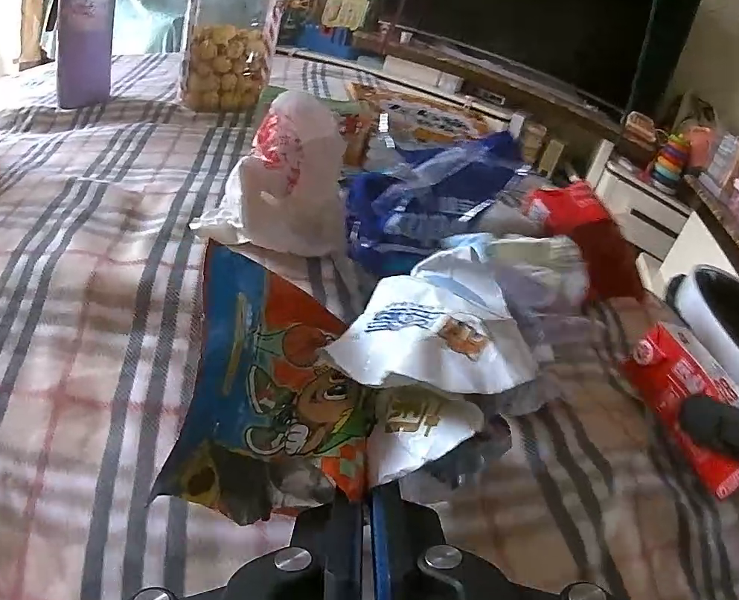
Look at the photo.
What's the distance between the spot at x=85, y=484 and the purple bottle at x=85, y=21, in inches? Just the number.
17.1
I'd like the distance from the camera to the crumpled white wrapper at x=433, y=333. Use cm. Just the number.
11.4
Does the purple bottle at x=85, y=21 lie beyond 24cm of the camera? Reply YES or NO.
YES
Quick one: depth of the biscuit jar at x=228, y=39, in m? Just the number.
0.363
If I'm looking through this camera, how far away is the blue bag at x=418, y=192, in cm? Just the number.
18.9
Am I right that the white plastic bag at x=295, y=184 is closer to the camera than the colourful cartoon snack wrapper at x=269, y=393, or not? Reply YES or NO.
NO
